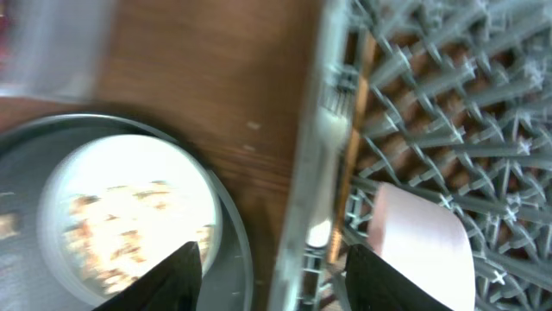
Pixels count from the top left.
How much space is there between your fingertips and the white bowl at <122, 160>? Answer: 27.8 centimetres
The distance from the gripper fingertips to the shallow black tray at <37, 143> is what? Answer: 35.8 centimetres
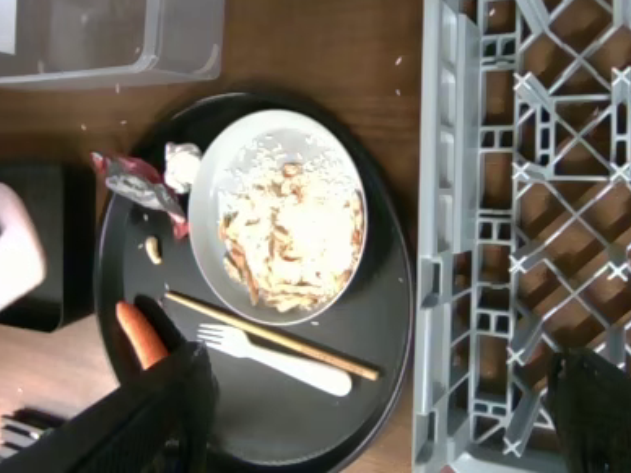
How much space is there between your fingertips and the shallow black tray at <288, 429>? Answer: 43.0 centimetres
